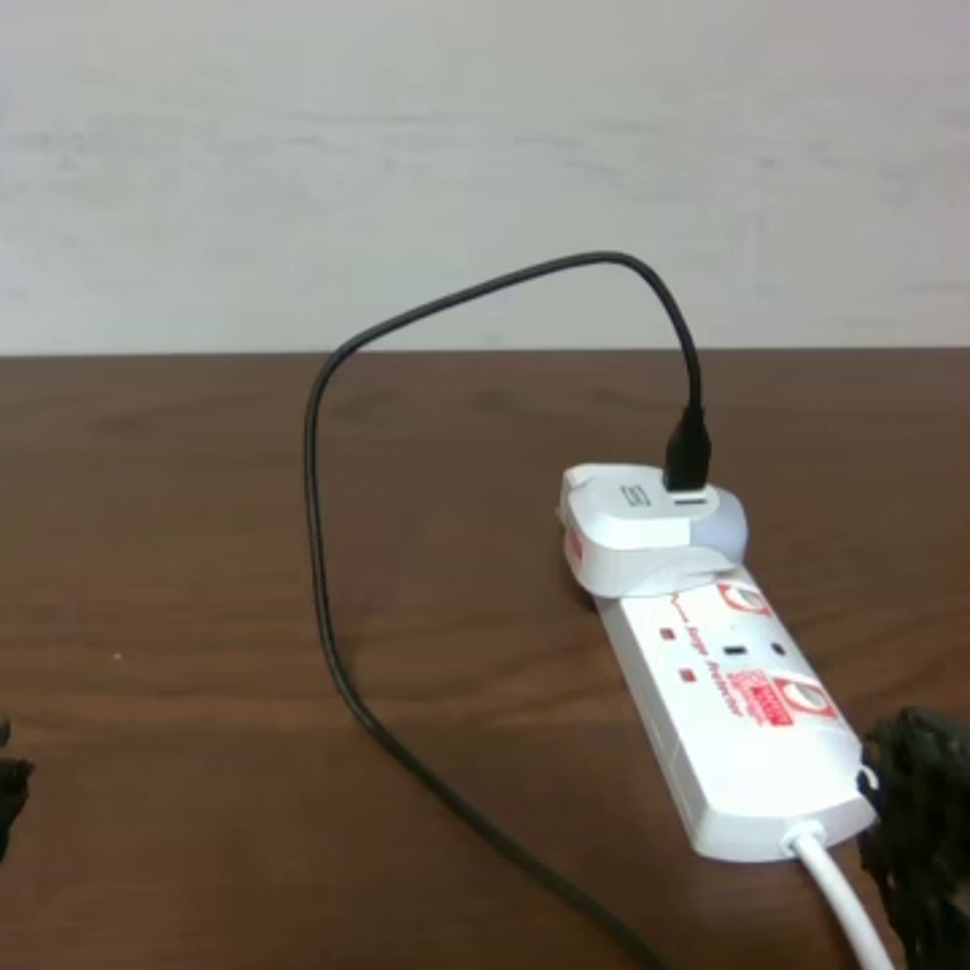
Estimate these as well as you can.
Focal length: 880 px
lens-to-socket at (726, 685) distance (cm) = 30.6
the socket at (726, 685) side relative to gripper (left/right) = right
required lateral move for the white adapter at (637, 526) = right
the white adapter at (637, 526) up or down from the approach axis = down
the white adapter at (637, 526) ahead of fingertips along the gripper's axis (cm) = 23.2
